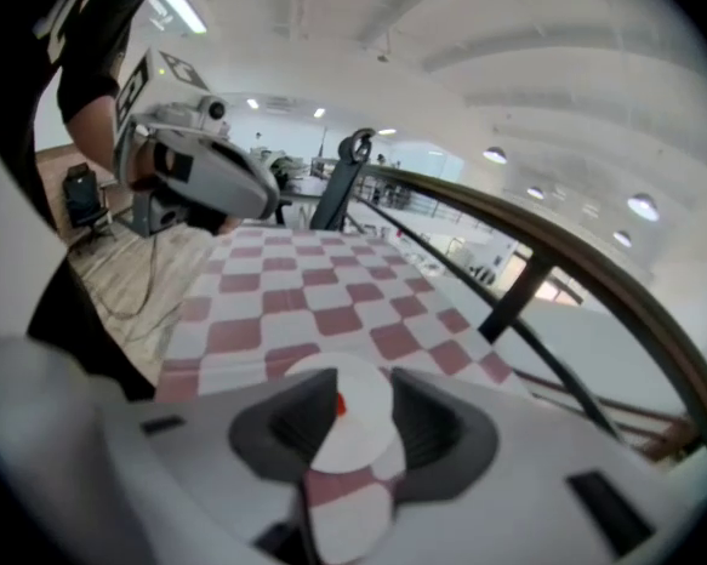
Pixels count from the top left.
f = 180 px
**From the camera's viewpoint, is the spot at x=232, y=256 closer in than the spot at x=432, y=354? Yes or no?**
No

**Is the spot at x=206, y=358 more in the foreground than the spot at x=244, y=204? Yes or no?**
No

**Work out how far the spot at x=348, y=445 is from the camera's viewpoint. (Unit: cm) Number only.**
16.6

**Straight-line distance, the spot at x=317, y=321 to the spot at x=432, y=354, in cm? Number only.**
21.9

**How far off is the spot at x=261, y=255 from whoever took this picture, in cm? Number only.**
46.6

